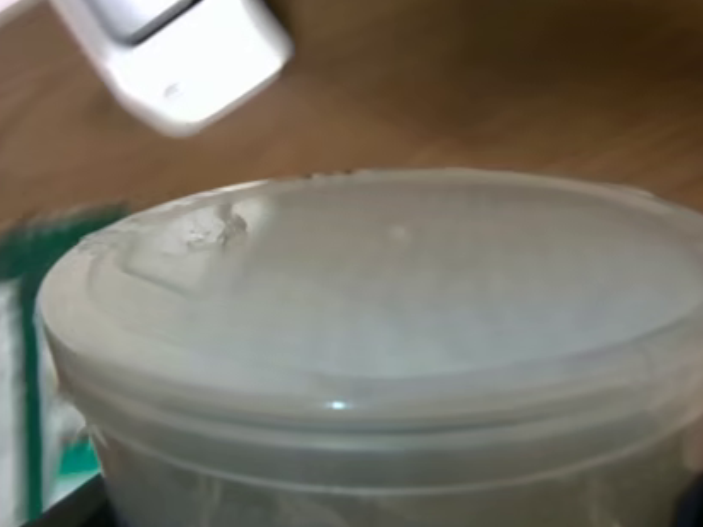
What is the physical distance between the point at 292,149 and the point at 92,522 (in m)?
0.291

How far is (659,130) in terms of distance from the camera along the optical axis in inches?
11.33

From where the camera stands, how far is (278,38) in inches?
13.19

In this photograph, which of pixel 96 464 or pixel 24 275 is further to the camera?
pixel 24 275

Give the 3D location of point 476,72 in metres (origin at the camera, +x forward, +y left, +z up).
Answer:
(0.319, -0.073, 0.111)

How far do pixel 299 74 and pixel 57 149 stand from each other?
183 millimetres

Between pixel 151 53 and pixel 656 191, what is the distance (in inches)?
11.13

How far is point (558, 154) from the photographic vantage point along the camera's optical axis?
0.995ft

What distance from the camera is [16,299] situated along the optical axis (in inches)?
15.56

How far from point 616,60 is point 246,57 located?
0.683ft

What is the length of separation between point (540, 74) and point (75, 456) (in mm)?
367

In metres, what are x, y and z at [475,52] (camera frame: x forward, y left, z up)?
(0.320, -0.073, 0.123)

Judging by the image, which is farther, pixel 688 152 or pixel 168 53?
pixel 168 53

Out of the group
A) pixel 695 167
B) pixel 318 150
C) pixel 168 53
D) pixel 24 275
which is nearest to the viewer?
pixel 695 167

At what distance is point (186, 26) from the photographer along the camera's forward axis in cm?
30.2

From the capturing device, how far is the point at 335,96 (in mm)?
344

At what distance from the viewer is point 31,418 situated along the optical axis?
0.373 meters

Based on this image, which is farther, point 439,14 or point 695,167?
point 439,14

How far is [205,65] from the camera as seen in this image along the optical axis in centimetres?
31.9

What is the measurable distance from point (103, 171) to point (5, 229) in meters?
0.088

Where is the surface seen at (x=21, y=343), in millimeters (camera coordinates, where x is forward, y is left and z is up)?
(385, 219, -54)

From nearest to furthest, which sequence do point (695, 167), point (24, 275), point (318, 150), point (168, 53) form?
point (695, 167)
point (168, 53)
point (318, 150)
point (24, 275)

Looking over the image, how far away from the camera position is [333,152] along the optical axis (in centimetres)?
34.3
